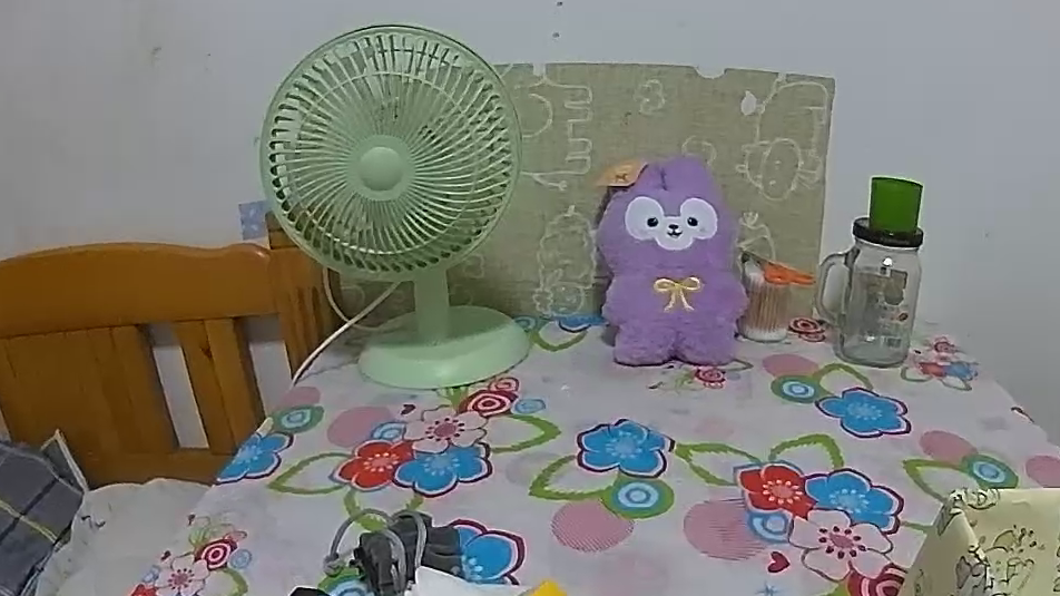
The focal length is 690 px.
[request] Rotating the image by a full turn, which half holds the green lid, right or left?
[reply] right
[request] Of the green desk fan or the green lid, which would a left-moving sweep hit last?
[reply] the green desk fan
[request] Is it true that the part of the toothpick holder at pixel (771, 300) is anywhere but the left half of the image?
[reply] yes
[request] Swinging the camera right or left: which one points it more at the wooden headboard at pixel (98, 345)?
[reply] left
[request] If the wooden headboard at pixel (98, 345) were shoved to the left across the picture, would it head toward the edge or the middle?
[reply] the edge
